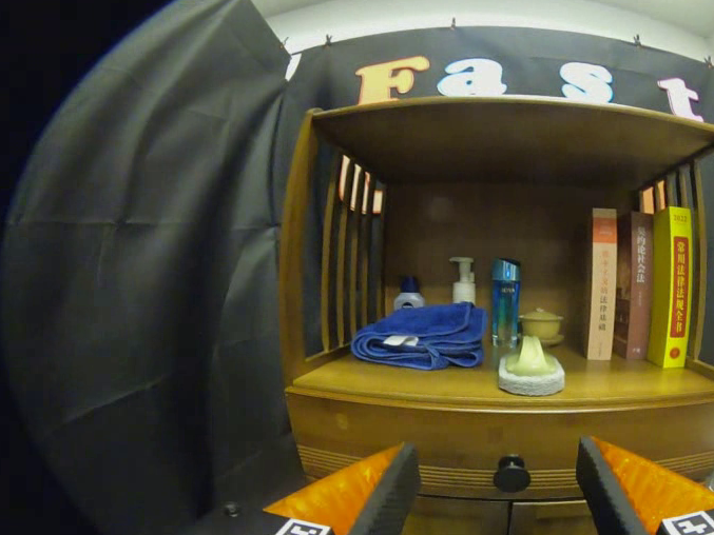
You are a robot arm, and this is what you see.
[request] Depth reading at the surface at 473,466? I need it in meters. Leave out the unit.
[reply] 0.316
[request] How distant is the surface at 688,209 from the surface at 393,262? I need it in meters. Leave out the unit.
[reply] 0.634
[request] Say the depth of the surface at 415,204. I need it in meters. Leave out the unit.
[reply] 0.812
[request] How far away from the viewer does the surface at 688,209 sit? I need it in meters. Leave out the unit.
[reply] 0.358
